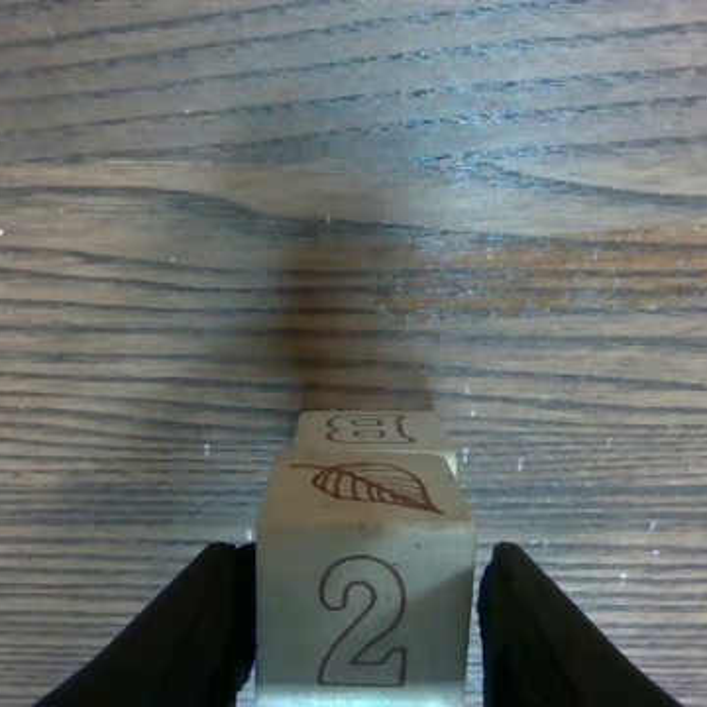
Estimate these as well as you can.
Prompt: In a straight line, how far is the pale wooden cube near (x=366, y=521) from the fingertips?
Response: 1.3 centimetres

